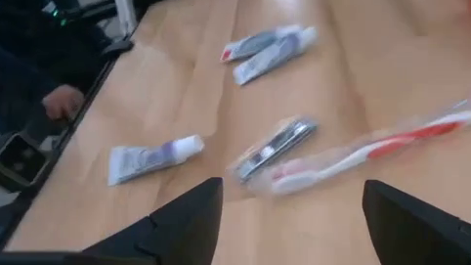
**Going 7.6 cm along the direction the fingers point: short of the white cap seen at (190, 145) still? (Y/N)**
Y

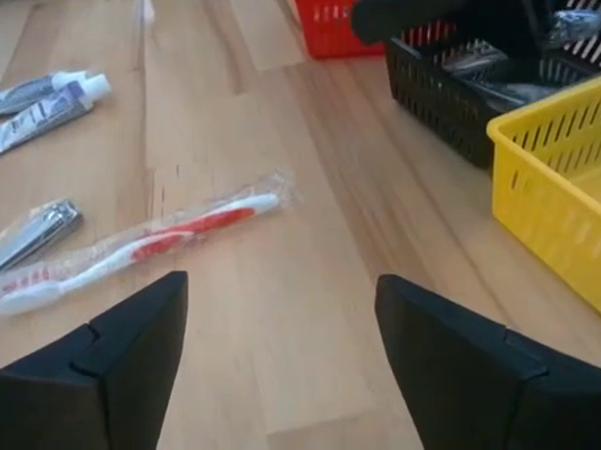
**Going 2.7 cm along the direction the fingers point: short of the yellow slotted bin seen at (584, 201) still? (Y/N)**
Y

